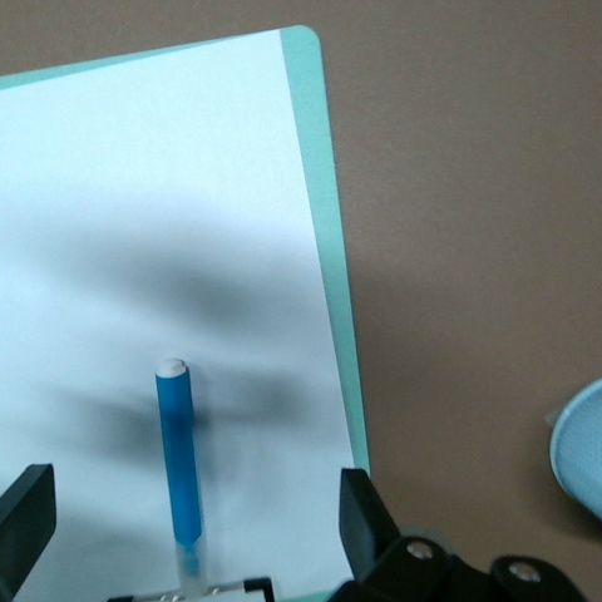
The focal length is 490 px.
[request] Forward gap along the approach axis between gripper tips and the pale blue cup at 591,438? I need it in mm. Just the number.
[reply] 69
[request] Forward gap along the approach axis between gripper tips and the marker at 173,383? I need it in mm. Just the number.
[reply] 81
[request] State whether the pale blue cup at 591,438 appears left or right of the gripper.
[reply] right
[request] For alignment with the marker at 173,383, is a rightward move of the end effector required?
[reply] no
